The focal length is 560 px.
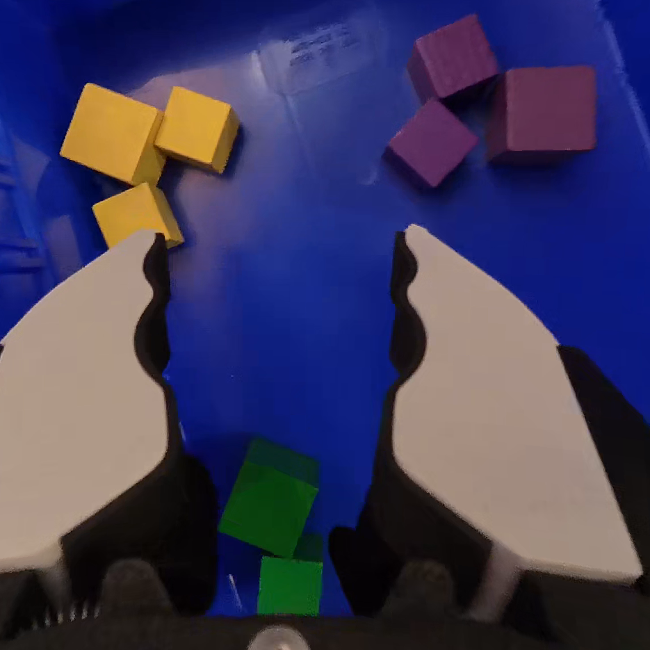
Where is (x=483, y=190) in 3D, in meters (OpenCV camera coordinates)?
(0.053, -0.047, 0.195)

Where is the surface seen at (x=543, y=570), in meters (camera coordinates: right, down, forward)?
(0.023, 0.026, 0.065)

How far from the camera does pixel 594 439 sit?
7.9 cm

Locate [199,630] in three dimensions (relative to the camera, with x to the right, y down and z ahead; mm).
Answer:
(-12, 27, 53)

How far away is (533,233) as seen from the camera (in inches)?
7.75

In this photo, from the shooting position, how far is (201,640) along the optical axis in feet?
0.171

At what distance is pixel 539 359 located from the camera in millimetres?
91

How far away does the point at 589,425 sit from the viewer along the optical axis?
3.19 inches

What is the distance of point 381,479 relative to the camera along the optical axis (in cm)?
7.6

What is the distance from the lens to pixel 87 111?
0.165 metres

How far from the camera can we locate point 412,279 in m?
0.108

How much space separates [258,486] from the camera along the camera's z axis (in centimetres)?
18.0
